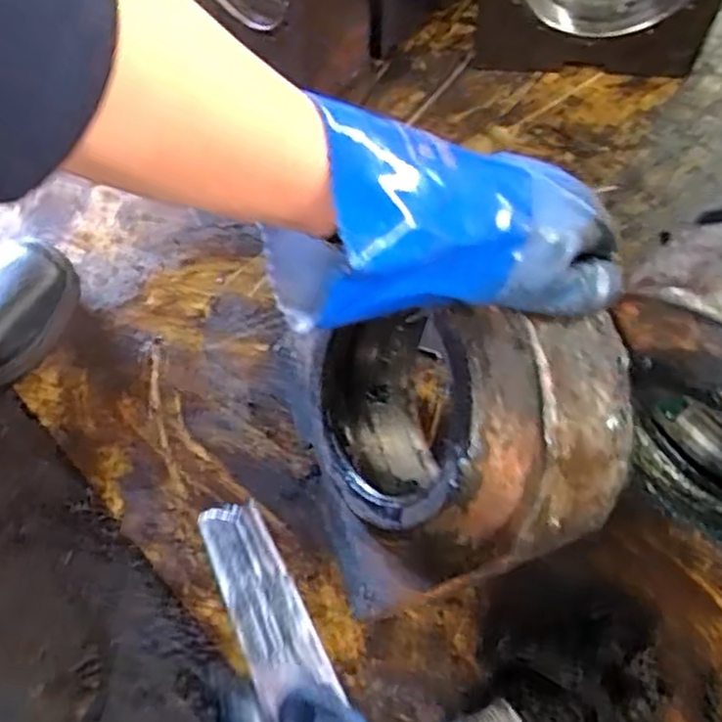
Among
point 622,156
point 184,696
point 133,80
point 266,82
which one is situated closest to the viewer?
point 133,80

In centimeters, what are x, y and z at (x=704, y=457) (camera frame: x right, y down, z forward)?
(25.9, 7.3, 55.1)

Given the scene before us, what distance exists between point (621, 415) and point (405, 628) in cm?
25.0

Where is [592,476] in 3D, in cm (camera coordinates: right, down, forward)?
(12.9, 6.5, 40.9)

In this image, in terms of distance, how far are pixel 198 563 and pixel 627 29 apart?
2.113 feet

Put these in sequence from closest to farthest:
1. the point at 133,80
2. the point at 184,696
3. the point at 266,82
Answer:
the point at 133,80 < the point at 266,82 < the point at 184,696

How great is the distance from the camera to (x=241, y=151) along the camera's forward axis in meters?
0.303

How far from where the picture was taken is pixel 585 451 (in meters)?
0.398

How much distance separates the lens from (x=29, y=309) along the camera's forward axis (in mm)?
618

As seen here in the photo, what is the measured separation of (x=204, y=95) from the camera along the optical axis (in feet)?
0.963

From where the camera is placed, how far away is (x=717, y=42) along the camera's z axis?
2.564 feet

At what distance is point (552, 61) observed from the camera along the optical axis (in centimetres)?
77.2

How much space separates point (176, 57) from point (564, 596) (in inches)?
18.03

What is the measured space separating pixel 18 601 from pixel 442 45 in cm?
68.5

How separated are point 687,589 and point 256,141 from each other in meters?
0.476

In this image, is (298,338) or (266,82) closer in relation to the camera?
(266,82)

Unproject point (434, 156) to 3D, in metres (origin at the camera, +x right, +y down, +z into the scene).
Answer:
(0.035, -0.097, 0.345)

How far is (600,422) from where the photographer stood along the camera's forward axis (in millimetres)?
404

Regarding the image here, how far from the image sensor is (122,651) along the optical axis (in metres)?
0.559

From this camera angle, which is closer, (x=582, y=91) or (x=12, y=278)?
(x=12, y=278)

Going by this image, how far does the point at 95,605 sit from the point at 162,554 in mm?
62

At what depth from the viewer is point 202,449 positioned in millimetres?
622
